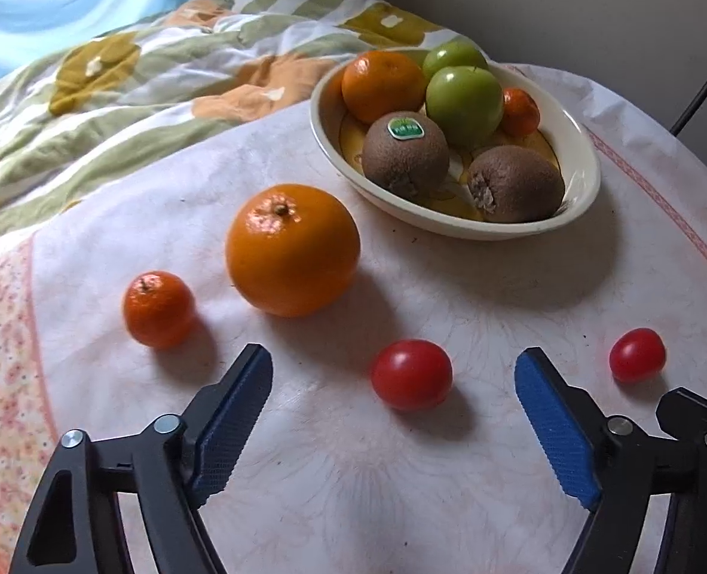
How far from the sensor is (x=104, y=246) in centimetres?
19.0

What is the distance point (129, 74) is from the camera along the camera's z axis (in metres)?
0.53

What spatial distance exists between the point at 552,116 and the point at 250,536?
0.33 m

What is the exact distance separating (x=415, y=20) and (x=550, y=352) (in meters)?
0.80

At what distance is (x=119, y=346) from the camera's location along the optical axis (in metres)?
0.16

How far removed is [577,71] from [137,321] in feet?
3.06

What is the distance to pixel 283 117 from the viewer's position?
0.25 m

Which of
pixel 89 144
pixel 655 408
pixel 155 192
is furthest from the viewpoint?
pixel 89 144

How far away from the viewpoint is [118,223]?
19.9 cm

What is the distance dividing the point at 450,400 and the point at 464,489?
43mm

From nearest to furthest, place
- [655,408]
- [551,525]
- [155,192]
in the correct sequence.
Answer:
[551,525]
[655,408]
[155,192]

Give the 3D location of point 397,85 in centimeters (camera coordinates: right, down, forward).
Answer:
(2.5, -12.6, 20.5)

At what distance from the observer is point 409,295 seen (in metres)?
0.18

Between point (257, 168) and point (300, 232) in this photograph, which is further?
point (257, 168)

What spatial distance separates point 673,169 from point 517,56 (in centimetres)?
72.9

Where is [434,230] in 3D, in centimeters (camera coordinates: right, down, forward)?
(4.2, -2.9, 18.6)

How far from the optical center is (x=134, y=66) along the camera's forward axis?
20.90 inches

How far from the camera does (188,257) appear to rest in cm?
19.0

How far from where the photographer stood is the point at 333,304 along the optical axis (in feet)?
0.59

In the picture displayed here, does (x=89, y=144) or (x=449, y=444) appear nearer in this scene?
(x=449, y=444)

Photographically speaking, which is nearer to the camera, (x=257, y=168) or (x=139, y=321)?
(x=139, y=321)

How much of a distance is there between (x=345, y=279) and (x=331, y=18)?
2.844 feet

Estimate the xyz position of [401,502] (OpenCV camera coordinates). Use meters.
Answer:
(0.017, 0.092, 0.136)
